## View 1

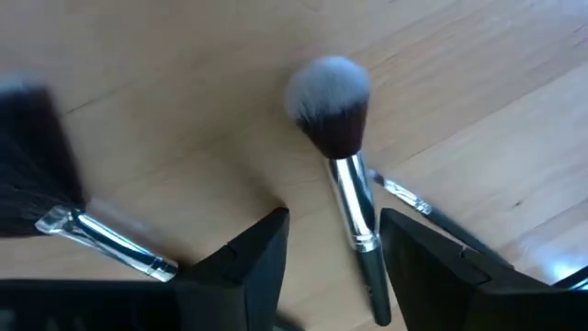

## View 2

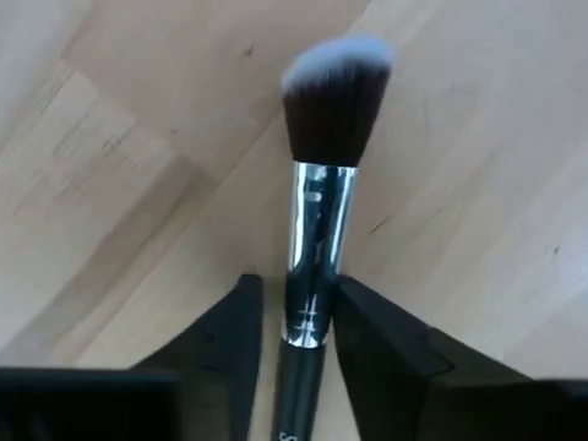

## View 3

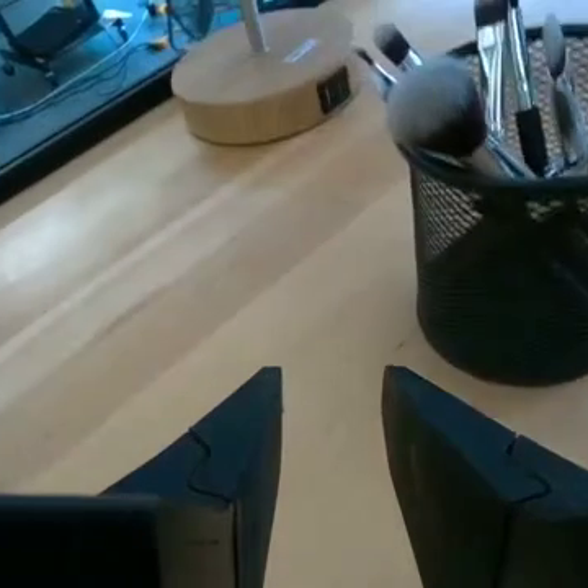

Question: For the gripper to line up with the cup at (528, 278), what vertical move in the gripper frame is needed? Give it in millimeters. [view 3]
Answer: Target offset 3 mm up.

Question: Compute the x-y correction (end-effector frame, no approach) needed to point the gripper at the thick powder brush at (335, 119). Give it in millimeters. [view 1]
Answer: You'd go 1 mm right and 39 mm up.

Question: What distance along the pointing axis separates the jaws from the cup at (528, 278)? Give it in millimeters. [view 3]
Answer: 68 mm.

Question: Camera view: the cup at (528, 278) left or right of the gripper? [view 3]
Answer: Should be right.

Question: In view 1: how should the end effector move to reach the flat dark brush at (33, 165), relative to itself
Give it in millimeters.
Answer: Head 72 mm left, 32 mm up and 31 mm back.

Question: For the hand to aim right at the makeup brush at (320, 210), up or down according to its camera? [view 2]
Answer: The gripper should go up.

